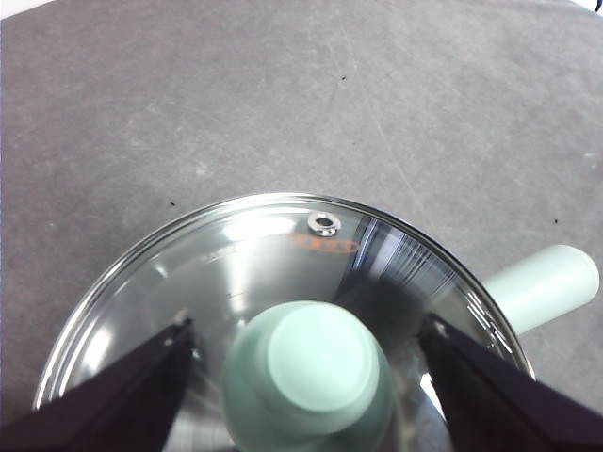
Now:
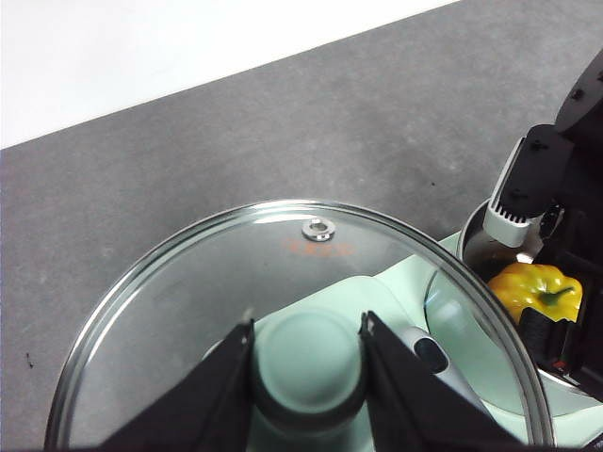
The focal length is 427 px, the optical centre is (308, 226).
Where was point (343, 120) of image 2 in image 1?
[22, 131]
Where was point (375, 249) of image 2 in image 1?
moved
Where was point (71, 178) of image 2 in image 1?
out of view
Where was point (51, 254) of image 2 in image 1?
out of view
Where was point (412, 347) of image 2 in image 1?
moved
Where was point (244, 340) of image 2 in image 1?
on the gripper
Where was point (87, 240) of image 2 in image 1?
out of view
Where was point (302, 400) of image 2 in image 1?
moved
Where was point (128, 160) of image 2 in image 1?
out of view
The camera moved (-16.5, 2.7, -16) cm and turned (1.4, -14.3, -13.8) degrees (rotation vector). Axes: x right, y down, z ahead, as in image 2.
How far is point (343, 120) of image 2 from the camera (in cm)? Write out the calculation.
Same point in image 1: (22, 131)
Lens distortion: small
With the camera's turn undone = (22, 131) rotated by (-1.4, 14.3, 13.8) degrees = (182, 106)
Parallax in x = 182 - 343 = -161 px
Pixels from centre = 182 - 308 = -126 px
Depth = (focal length * move right - pixels from centre * move ahead) / parallax = (427 * (-16.5) - (-126) * (-16)) / (-161) = (-7045.5 - 2016) / (-161) = -9061.5 / (-161) = 56.3 cm
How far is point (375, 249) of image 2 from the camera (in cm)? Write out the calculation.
Same point in image 1: it moved, so can't triangulate
Depth ~ 17.0 cm
